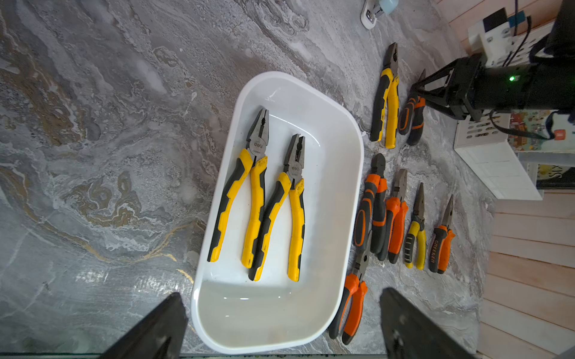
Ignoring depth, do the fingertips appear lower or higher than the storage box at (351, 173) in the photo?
lower
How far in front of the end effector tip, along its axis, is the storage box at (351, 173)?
approx. 6.6 inches
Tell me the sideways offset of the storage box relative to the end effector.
right: 3.4 inches
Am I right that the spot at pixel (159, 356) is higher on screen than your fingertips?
no
